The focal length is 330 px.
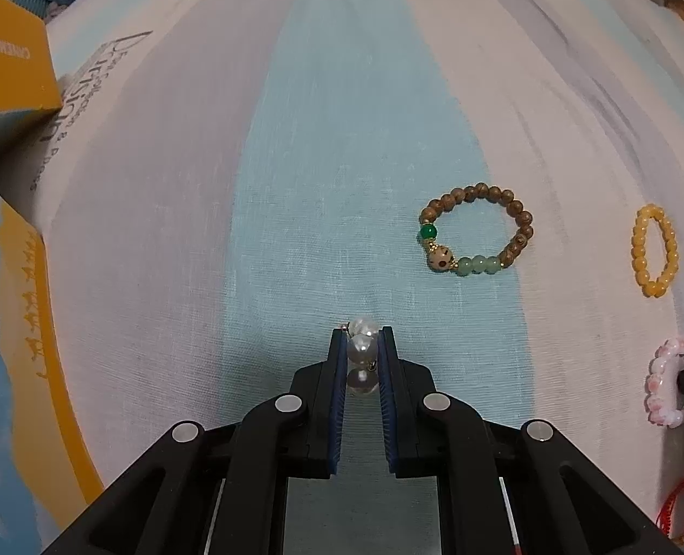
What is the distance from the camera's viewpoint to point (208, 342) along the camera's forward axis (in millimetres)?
145

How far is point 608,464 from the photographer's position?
0.390ft

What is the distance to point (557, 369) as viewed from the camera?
139 mm

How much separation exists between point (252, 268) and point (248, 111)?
0.118 m

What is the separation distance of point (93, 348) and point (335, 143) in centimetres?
18.3

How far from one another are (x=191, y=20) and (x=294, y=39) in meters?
0.167

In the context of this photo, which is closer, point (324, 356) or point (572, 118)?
point (324, 356)

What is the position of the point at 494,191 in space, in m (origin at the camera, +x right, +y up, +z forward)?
(0.084, 0.047, 0.166)

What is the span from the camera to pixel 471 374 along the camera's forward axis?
0.460 ft

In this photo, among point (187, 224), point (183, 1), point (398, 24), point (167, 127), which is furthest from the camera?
point (183, 1)

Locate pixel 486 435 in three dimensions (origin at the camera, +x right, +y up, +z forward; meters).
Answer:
(0.031, -0.035, 0.062)

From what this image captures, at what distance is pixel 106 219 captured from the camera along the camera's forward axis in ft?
0.554

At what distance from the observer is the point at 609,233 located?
0.168 m

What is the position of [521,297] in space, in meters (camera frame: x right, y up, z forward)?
(0.091, -0.011, 0.152)

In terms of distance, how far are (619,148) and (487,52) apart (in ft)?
0.511

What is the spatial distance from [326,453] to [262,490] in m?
0.018

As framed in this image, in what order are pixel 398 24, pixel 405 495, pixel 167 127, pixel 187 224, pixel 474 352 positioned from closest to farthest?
pixel 405 495 < pixel 474 352 < pixel 187 224 < pixel 167 127 < pixel 398 24

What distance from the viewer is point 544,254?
6.35 inches

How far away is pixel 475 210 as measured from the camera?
0.168m

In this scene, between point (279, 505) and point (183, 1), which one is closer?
point (279, 505)

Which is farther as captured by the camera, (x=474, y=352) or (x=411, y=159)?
(x=411, y=159)

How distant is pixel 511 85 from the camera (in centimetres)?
22.4

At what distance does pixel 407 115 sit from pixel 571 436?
218 mm
